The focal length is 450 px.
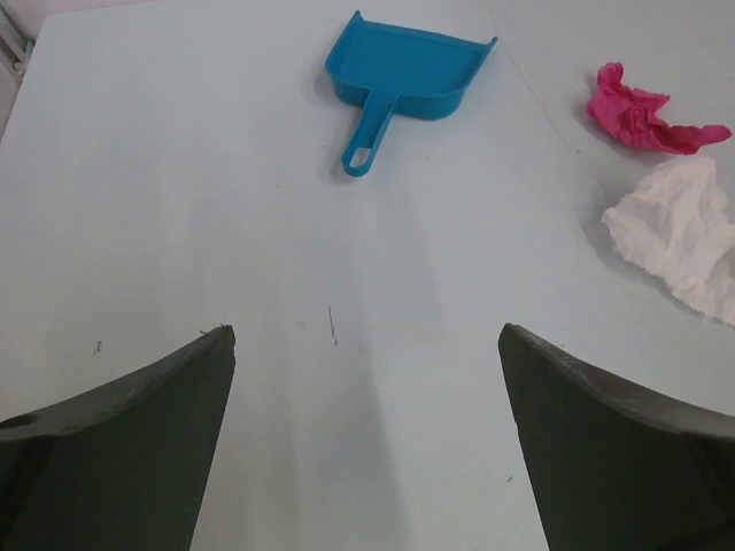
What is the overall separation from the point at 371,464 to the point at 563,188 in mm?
219

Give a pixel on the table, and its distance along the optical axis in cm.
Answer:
[173,207], 31.4 cm

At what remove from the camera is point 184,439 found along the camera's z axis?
10.5 centimetres

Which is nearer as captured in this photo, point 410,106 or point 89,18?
point 410,106

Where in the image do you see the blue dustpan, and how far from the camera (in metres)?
(414,75), 0.367 metres

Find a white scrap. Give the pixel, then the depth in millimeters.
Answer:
[683, 235], 255 millimeters

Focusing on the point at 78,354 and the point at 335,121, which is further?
the point at 335,121

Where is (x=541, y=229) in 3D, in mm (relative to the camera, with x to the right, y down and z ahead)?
(111, -35, 288)

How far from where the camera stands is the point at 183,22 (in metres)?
0.44

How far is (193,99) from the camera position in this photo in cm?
37.5

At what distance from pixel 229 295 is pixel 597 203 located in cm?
24.8

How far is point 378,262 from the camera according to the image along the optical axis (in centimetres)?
28.1

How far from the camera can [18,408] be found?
0.24m

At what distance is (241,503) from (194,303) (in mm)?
120

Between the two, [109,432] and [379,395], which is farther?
[379,395]

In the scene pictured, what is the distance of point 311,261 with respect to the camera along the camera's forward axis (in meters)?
0.28

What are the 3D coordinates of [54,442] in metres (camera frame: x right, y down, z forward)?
(-0.046, 0.023, 0.064)

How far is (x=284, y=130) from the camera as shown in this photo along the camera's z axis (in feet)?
1.14

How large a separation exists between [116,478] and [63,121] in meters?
0.40

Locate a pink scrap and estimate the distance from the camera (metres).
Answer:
(637, 115), 0.320 metres

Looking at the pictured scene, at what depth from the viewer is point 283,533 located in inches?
8.22
